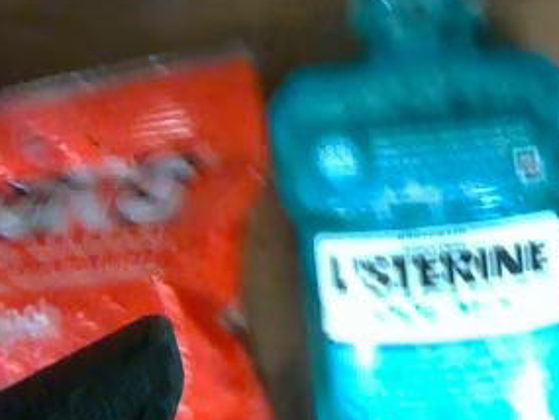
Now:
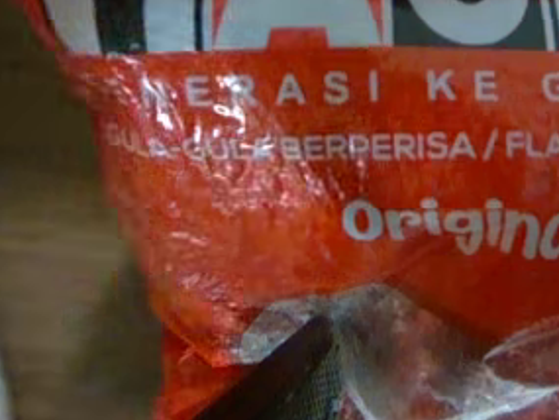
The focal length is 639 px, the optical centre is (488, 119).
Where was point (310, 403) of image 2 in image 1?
on the gripper
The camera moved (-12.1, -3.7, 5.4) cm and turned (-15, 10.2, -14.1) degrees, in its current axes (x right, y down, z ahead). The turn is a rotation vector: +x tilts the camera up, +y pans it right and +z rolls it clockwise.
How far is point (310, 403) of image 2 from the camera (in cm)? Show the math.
Same point in image 1: it moves with the camera, so can't triangulate
Depth by eye ~ 8.0 cm
